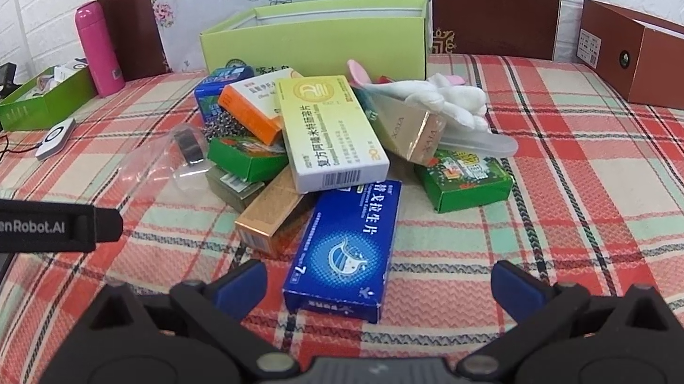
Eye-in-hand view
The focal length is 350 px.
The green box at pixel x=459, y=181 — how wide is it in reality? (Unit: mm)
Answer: Looks like 65 mm.
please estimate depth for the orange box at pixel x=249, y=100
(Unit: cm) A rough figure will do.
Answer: Around 28 cm.
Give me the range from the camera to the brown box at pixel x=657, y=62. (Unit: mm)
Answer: Roughly 331 mm from the viewpoint.
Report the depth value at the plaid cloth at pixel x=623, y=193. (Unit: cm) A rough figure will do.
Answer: Its depth is about 26 cm.
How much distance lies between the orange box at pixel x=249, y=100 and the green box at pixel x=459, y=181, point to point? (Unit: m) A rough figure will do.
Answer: 0.18 m or so.
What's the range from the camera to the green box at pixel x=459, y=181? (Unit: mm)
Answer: It's roughly 254 mm from the lens.
